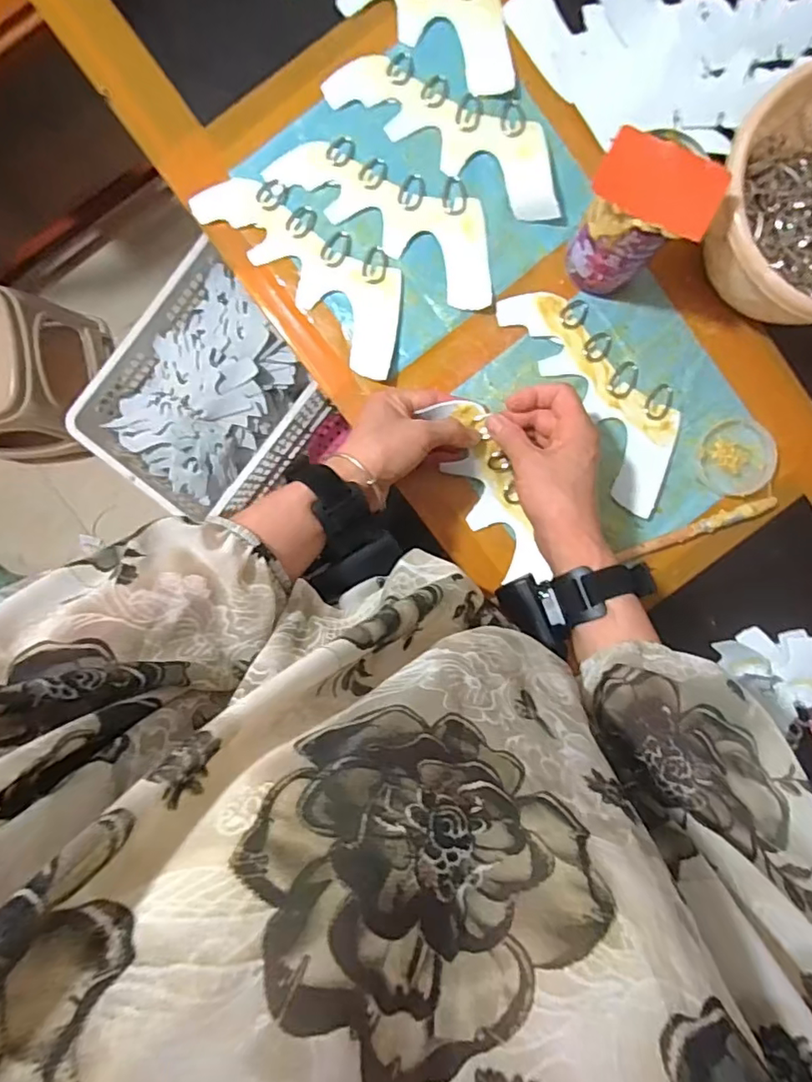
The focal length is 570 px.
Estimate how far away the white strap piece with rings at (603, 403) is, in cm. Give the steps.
Endpoints: (510, 296), (652, 513)
Real size: about 22.4 cm
Size in pixels = sqrt((652 - 510)^2 + (513 - 296)^2) = 259 px
Depth = focal length * real size / size in pixels = 570 * 22.4 / 259 = 49.3 cm
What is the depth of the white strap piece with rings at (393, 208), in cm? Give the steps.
Endpoints: (277, 158), (492, 304)
Real size: about 22.2 cm
Size in pixels = sqrt((492 - 277)^2 + (304 - 158)^2) = 260 px
Depth = focal length * real size / size in pixels = 570 * 22.2 / 260 = 48.7 cm
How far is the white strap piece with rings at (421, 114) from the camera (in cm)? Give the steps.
Endpoints: (328, 78), (561, 218)
Real size: about 22.7 cm
Size in pixels = sqrt((561 - 328)^2 + (218 - 78)^2) = 272 px
Depth = focal length * real size / size in pixels = 570 * 22.7 / 272 = 47.6 cm
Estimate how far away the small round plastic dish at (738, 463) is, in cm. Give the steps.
Endpoints: (698, 458), (777, 458)
Real size: about 6.9 cm
Size in pixels = 777 - 698 = 79 px
Depth = focal length * real size / size in pixels = 570 * 6.9 / 79 = 49.8 cm
